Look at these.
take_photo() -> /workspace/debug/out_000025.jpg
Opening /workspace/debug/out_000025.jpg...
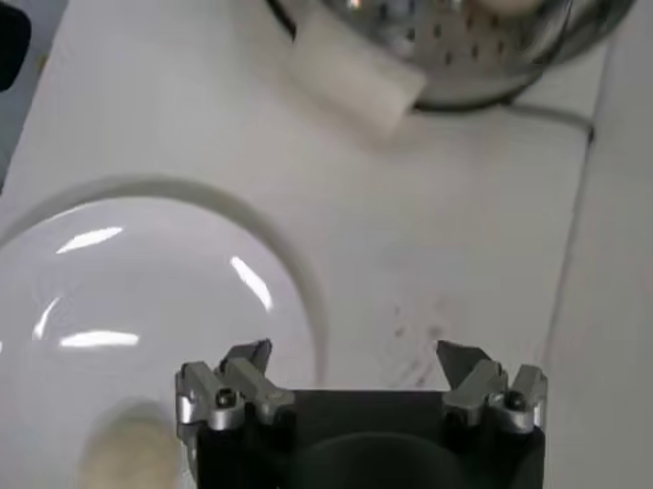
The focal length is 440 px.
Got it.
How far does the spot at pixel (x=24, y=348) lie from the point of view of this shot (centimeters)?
38.7 cm
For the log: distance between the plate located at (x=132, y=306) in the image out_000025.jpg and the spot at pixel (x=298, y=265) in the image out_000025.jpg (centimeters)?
16.2 cm
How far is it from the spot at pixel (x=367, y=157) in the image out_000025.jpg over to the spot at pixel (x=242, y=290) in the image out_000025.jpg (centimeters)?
19.5 cm
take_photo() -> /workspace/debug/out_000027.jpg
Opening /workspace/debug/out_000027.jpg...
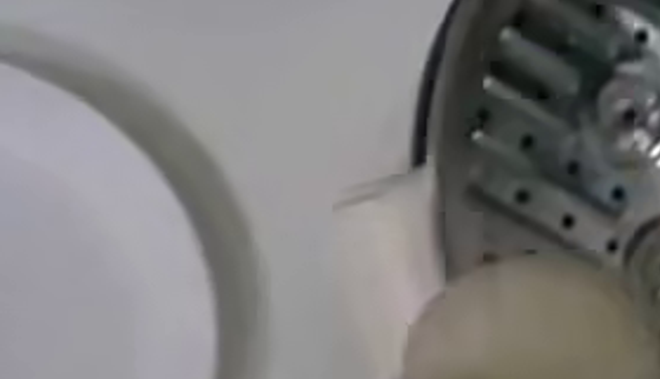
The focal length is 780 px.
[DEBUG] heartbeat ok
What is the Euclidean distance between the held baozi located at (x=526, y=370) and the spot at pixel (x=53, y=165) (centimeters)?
35.0 cm
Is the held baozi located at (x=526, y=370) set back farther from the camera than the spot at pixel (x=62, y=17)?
No
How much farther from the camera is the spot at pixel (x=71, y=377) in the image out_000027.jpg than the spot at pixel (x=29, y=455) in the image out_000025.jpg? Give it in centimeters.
11.4 cm
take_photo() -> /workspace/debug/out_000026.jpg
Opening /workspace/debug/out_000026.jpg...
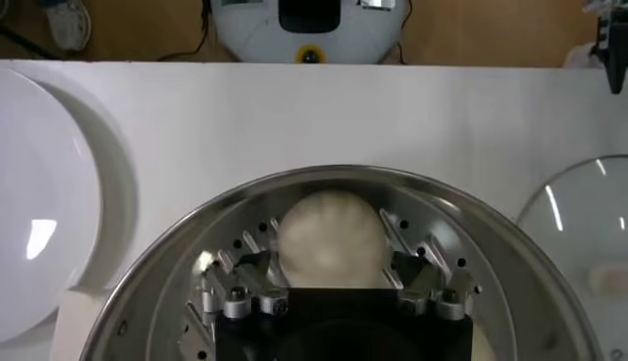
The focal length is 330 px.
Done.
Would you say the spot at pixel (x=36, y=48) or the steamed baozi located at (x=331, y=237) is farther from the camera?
The spot at pixel (x=36, y=48)
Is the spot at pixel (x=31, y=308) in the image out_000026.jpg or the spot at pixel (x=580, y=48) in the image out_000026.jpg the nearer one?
The spot at pixel (x=31, y=308) in the image out_000026.jpg
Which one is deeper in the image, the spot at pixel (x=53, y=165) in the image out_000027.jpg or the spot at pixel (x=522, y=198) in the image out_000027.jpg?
The spot at pixel (x=53, y=165) in the image out_000027.jpg
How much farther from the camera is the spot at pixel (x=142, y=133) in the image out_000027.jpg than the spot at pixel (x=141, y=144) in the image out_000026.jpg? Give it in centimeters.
11.3 cm
